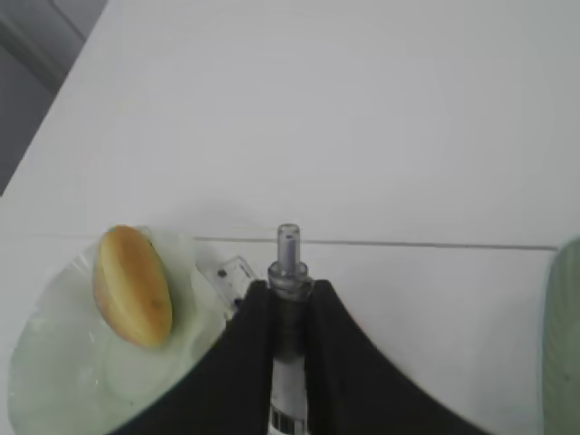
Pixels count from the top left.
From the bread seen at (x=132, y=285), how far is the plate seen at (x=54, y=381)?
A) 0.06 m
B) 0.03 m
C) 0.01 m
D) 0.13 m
D) 0.13 m

